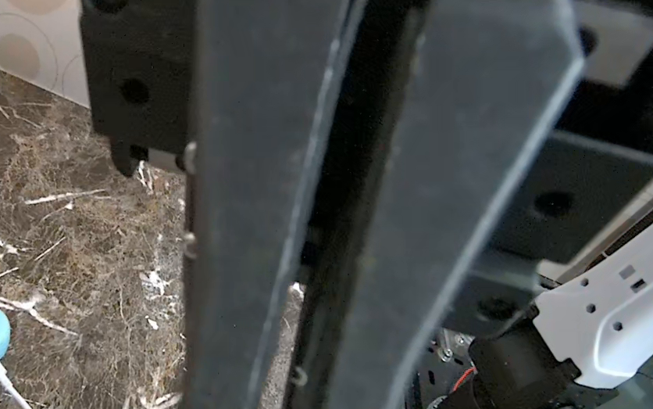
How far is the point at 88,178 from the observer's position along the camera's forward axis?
1.686ft

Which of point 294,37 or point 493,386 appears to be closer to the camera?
point 294,37

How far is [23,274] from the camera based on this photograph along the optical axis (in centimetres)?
39.7

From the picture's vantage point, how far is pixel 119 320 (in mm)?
415

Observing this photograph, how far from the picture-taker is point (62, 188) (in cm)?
48.6

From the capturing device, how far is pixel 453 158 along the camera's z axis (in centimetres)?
6.9

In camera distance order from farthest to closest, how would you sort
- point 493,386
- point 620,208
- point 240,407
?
point 493,386, point 620,208, point 240,407

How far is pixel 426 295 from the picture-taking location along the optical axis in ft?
0.208

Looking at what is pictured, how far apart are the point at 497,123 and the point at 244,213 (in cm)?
3.2

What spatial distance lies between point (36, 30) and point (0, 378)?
0.457 metres

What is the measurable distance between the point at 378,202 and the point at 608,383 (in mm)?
403

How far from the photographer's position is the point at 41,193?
466mm

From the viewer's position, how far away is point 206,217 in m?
0.061

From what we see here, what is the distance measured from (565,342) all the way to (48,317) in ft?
1.264

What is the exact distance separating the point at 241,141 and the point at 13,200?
473 millimetres

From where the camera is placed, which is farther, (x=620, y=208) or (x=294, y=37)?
(x=620, y=208)

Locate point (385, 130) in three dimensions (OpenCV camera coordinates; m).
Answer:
(0.006, -0.008, 0.069)

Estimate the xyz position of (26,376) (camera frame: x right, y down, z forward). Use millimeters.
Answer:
(-220, 118, 339)

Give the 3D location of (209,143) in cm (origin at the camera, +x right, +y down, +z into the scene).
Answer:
(-1.5, -0.7, 6.4)

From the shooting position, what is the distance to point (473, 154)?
69mm

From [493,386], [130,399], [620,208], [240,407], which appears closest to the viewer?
[240,407]

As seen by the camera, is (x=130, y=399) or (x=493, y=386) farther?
(x=493, y=386)

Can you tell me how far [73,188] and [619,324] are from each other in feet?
1.517
